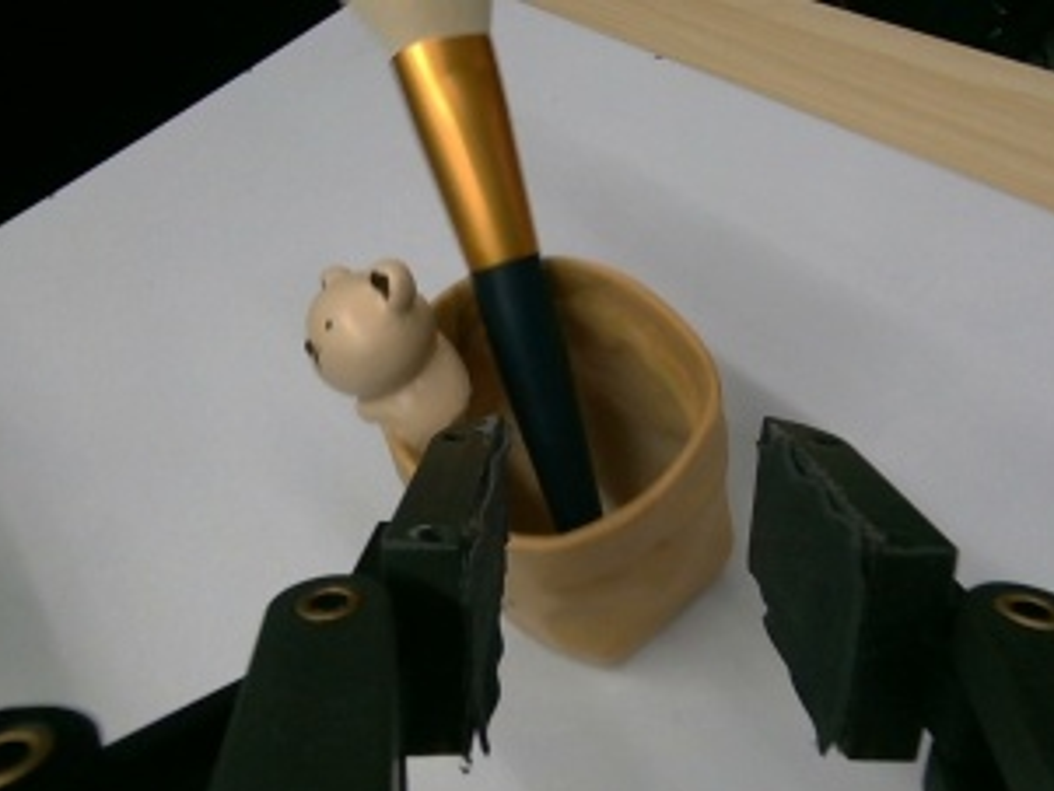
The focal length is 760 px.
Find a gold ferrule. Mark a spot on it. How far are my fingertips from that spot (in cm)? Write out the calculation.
Where the fingertips would meet: pixel (615, 478), depth ~ 11.2 cm
Gold ferrule: pixel (446, 64), depth ~ 16.0 cm
Forward = object depth - fingertip depth = 16.0 - 11.2 = 4.8 cm
Right of the fingertips ~ -3.2 cm
Down from the fingertips ~ -8.4 cm
Straight-line distance = sqrt(forward**2 + right**2 + down**2) = sqrt(4.8**2 + (-3.2)**2 + (-8.4)**2) = 10.2 cm
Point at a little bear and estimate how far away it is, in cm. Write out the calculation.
Position in the image: (379, 348)
Edge pixels: (333, 383), (436, 323)
Size in the image = sqrt((436 - 333)**2 + (383 - 323)**2) = 119 px
True size ~ 2.4 cm
Depth = focal length * true size / size in the image = 760 * 2.4 / 119 = 15.3 cm
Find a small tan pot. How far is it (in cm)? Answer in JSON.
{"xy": [604, 579], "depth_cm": 15.2}
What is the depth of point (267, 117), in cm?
38.9
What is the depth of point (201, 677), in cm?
22.7
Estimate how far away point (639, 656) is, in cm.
19.9
